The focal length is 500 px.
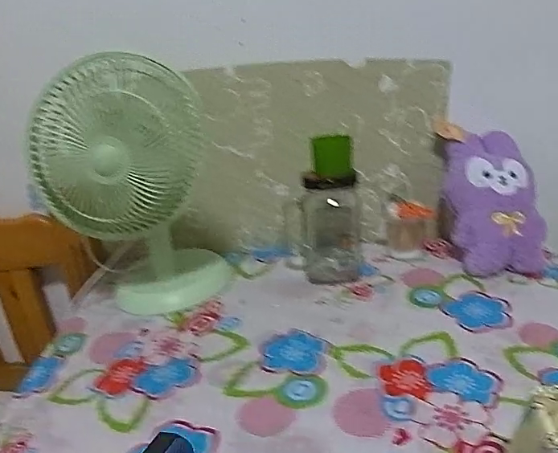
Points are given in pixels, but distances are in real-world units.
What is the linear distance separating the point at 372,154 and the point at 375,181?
0.142ft

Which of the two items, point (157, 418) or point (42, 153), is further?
point (42, 153)

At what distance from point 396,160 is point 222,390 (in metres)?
0.441

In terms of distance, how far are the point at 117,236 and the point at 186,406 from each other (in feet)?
0.743

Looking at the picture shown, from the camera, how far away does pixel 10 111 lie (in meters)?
0.720

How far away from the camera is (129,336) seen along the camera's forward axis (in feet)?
1.875

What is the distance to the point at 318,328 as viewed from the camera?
0.546m

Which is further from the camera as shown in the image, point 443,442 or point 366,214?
point 366,214

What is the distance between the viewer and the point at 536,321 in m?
0.497

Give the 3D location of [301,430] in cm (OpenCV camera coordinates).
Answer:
(1.4, 17.0, 39.1)

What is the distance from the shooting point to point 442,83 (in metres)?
0.685

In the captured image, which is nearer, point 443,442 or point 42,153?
point 443,442

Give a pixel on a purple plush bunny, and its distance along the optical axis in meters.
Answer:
(494, 206), 0.614 meters

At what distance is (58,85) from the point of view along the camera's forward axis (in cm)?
49.0

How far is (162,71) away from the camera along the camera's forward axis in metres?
0.499

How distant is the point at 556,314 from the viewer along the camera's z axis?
508mm

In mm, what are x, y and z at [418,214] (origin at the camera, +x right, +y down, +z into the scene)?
(186, -17, 648)

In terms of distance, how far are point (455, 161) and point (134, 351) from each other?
1.620 ft
